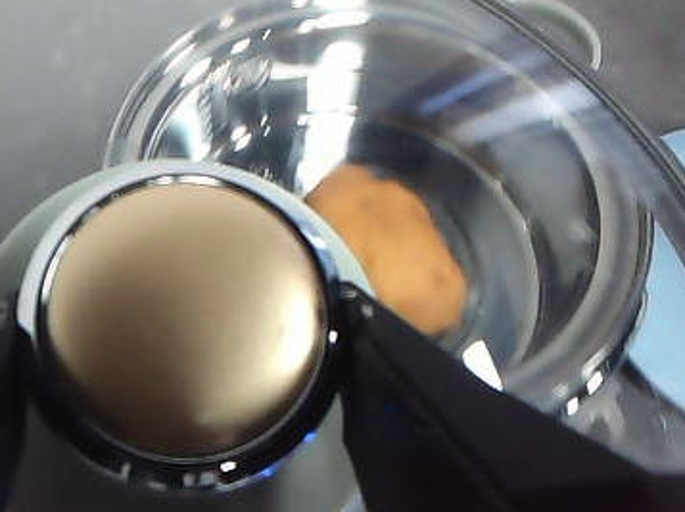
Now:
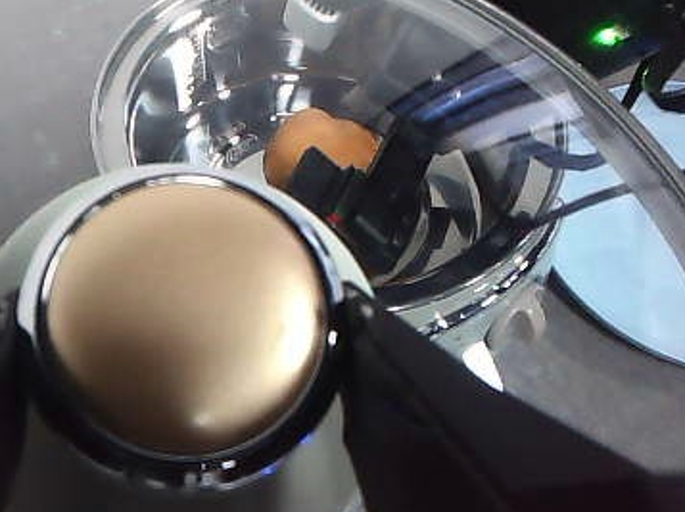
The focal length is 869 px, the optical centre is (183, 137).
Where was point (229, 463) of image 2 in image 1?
moved
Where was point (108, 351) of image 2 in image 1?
moved
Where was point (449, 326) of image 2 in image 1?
hidden
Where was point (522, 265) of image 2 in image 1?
[604, 365]
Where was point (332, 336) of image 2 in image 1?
on the gripper
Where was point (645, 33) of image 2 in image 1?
moved
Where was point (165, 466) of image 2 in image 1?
on the gripper
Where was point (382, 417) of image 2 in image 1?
on the gripper
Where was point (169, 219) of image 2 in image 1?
moved
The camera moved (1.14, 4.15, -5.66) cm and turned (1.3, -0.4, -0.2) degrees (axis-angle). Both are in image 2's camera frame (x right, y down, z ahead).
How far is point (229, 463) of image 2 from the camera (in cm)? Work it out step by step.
Same point in image 1: it moved, so can't triangulate
Estimated depth: about 10.4 cm
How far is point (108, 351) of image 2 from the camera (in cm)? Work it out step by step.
Same point in image 1: it moved, so can't triangulate
Estimated depth: about 10.8 cm
